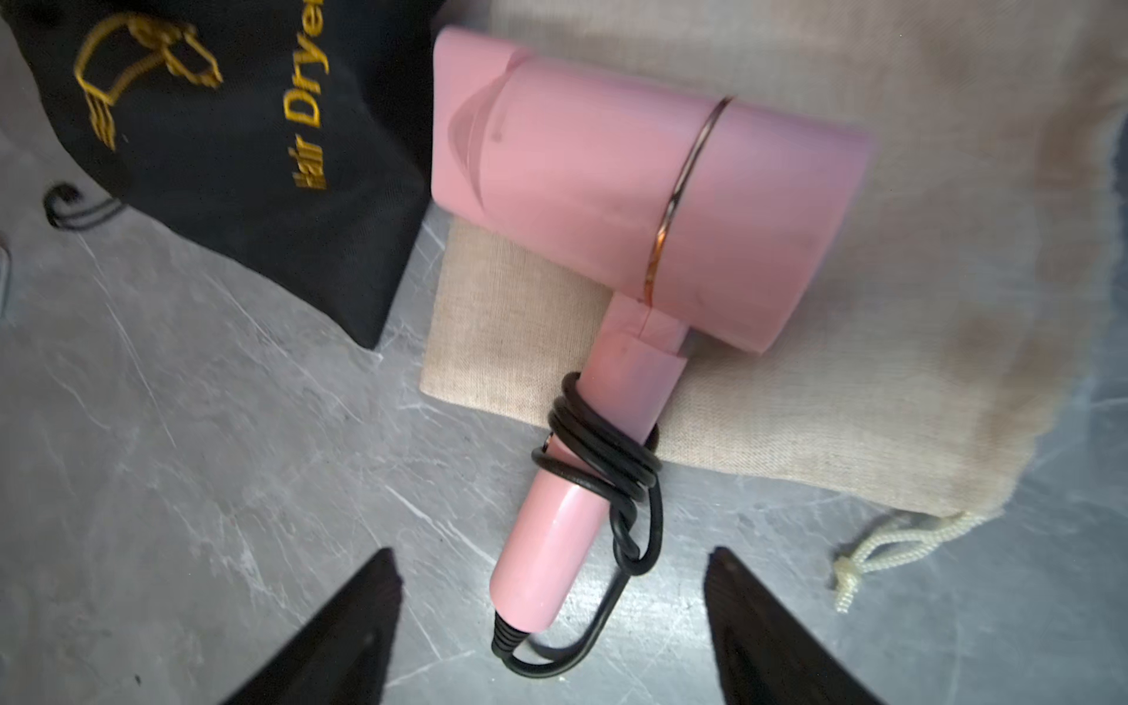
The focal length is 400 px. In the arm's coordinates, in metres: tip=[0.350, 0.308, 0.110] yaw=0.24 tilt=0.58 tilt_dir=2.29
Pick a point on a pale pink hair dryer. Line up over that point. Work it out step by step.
Pale pink hair dryer: at (683, 197)
Spot straight below the gripper: (595, 497)
Gap right in the image ≈ 0.030 m
Gap up in the image ≈ 0.090 m
Image right, in the arm's axes = (cos(yaw), sin(yaw)) = (cos(0.24), sin(0.24)) = (0.971, 0.238)
Image up, in the arm's axes = (-sin(yaw), cos(yaw)) = (-0.238, 0.971)
Move = gap right · image right + gap up · image up = 0.030 · (0.971, 0.238) + 0.090 · (-0.238, 0.971) = (0.008, 0.095) m
New position = tip + move = (0.350, 0.308) + (0.008, 0.095) = (0.358, 0.403) m
Length of the move = √(0.008² + 0.095²) = 0.095 m
Lined up before moving (within 0.02 m)? 0.095 ≥ 0.02, so no
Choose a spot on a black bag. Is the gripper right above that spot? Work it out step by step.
Black bag: at (244, 116)
Spot straight below the gripper: (595, 497)
Gap right in the image ≈ -0.143 m
Gap up in the image ≈ 0.141 m
Image right, in the arm's axes = (cos(yaw), sin(yaw)) = (cos(0.24), sin(0.24)) = (0.971, 0.238)
Image up, in the arm's axes = (-sin(yaw), cos(yaw)) = (-0.238, 0.971)
Move = gap right · image right + gap up · image up = -0.143 · (0.971, 0.238) + 0.141 · (-0.238, 0.971) = (-0.172, 0.103) m
New position = tip + move = (0.350, 0.308) + (-0.172, 0.103) = (0.178, 0.411) m
Length of the move = √((-0.172)² + 0.103²) = 0.200 m
Lined up (within 0.02 m)? 0.200 ≥ 0.02, so no
